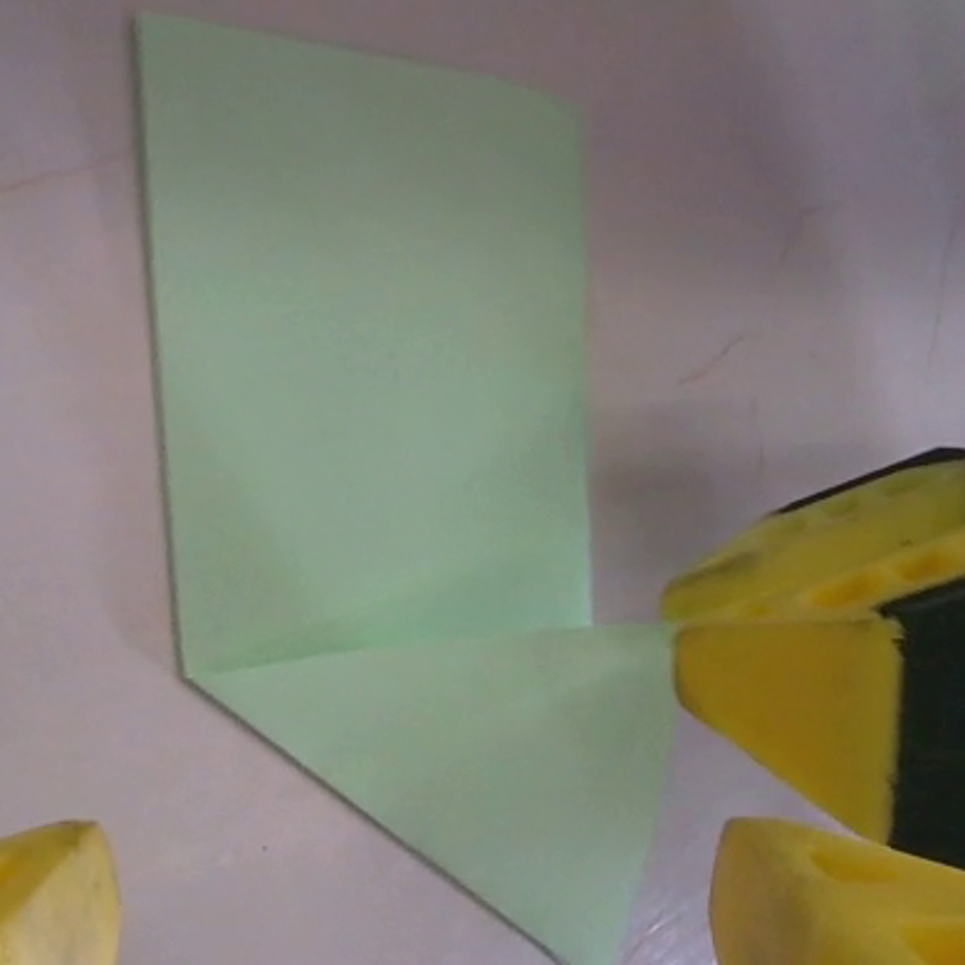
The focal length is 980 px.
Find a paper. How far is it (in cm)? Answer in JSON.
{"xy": [364, 218], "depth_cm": 17.8}
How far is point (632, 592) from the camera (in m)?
0.232
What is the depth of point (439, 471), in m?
0.190
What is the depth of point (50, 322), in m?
0.140
